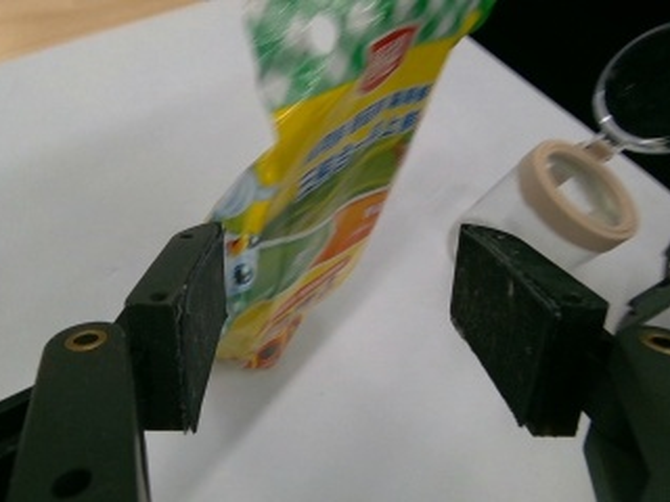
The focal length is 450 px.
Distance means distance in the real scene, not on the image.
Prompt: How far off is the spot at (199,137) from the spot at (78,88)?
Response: 8.6 cm

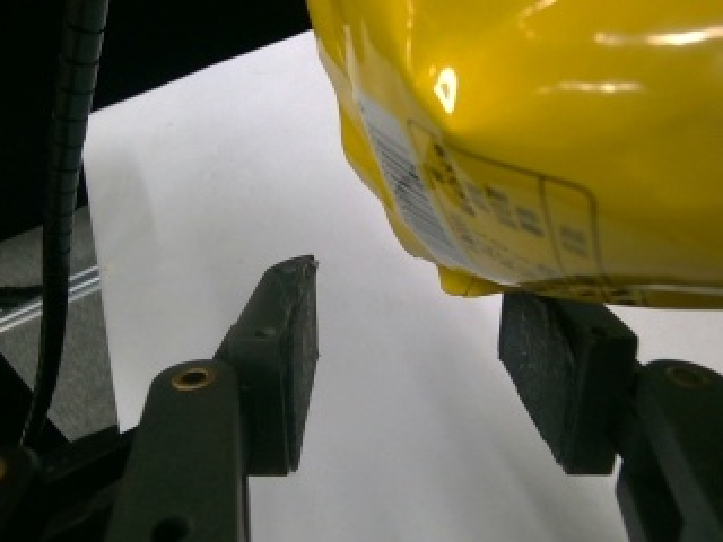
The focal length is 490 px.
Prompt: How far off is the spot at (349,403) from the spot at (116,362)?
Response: 11.1 cm

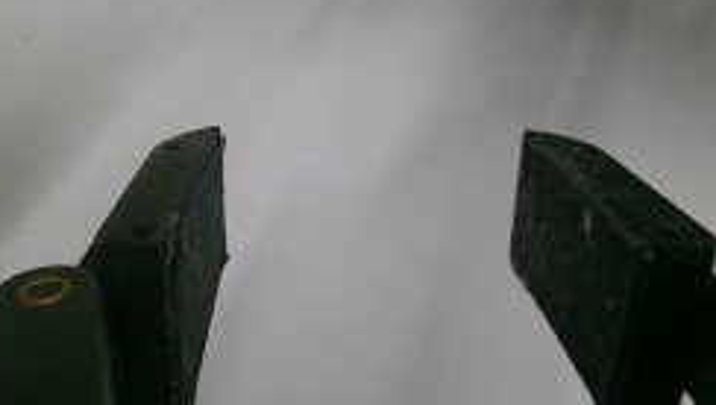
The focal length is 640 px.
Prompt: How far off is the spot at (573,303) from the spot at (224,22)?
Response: 15.4 cm

